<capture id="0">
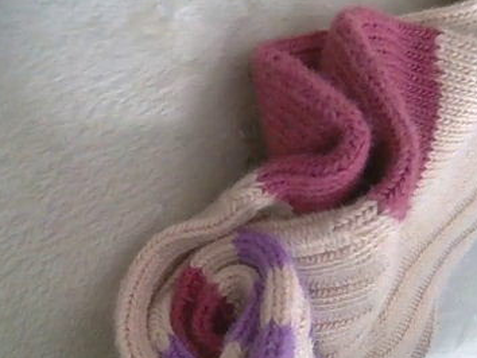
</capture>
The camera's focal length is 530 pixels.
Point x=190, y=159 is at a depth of 9.2 cm.
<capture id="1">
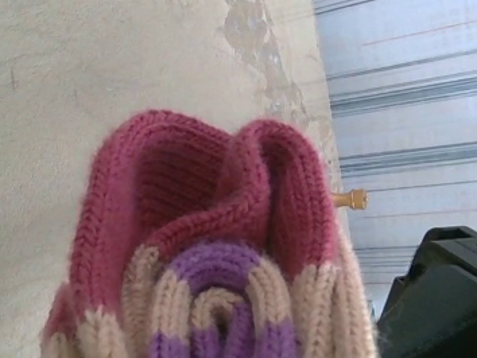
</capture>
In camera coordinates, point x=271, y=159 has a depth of 8.4 cm.
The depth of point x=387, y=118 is 60.7 cm.
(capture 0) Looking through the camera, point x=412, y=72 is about 9.7 cm away.
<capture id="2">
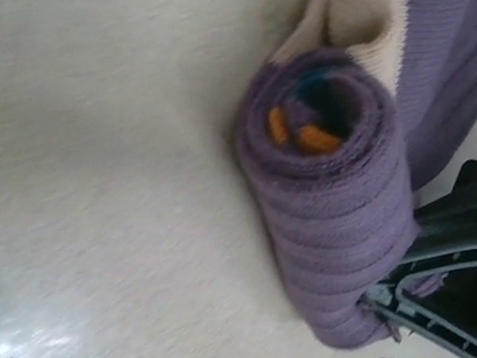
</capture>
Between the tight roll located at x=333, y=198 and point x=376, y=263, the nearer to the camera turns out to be the tight roll located at x=333, y=198.
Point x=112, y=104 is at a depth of 11.0 cm.
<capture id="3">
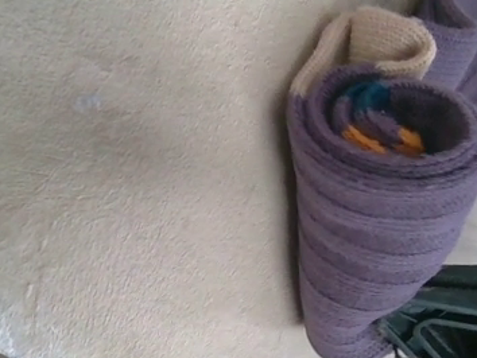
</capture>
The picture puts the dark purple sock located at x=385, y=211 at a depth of 12.4 cm.
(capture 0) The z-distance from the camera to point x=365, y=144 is 8.6 cm.
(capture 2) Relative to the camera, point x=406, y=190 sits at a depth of 14.9 cm.
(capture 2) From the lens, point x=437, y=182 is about 24.5 cm away.
